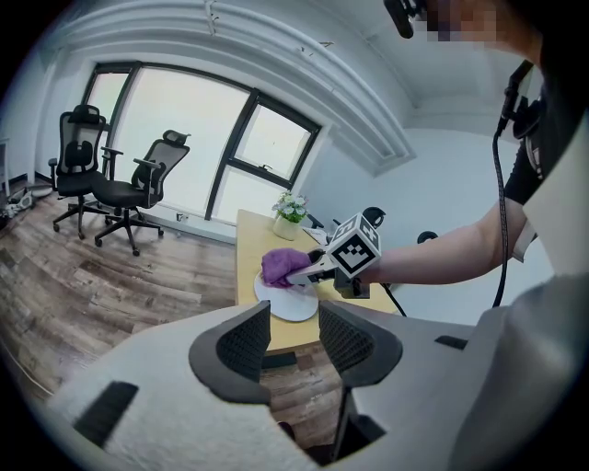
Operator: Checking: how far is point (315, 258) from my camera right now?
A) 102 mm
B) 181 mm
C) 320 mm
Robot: C
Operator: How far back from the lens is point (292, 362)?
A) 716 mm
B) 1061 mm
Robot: A
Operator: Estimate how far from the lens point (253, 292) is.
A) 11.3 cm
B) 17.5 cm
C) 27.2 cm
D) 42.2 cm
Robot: C
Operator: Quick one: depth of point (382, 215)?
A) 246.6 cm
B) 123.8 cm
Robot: B
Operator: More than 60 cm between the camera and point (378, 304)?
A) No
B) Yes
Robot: A
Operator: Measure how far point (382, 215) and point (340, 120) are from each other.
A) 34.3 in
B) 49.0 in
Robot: B
